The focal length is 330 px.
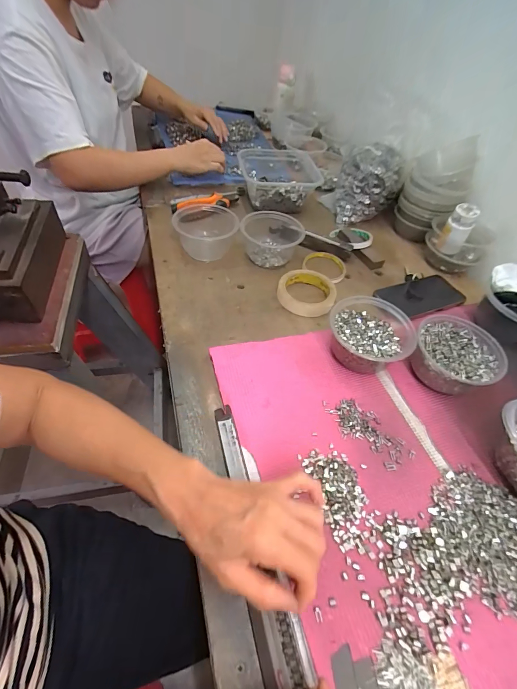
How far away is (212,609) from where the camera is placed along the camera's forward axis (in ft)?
0.971

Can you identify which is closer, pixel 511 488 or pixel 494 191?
pixel 511 488

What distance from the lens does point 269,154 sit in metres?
0.755

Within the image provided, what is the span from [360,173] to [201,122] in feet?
1.527

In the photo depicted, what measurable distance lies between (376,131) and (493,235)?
1.162 feet

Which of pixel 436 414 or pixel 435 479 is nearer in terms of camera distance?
pixel 435 479

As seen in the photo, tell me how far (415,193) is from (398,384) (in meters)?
0.436

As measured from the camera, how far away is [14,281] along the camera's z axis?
46.2 centimetres

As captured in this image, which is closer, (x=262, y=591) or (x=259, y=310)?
(x=262, y=591)

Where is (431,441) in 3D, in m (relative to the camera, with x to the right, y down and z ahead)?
(0.216, 0.121, 0.407)

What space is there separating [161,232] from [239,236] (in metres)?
0.151

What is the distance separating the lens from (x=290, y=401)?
0.420 metres

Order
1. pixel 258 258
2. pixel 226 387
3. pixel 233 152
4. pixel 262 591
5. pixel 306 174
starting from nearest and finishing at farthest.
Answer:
pixel 262 591, pixel 226 387, pixel 258 258, pixel 306 174, pixel 233 152

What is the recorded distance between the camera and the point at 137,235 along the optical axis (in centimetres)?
90.1

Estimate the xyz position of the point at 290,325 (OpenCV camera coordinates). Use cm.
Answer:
(5.1, -3.0, 51.9)

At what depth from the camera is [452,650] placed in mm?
279

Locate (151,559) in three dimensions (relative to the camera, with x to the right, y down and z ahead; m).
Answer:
(-0.156, 0.316, 0.478)

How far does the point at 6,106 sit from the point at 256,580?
881 millimetres

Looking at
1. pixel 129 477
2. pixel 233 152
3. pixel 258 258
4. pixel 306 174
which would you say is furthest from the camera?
pixel 233 152

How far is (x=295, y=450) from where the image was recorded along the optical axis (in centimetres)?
37.7

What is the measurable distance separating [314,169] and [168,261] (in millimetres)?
412

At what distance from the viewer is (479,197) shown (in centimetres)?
67.6

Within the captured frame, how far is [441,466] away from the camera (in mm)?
384
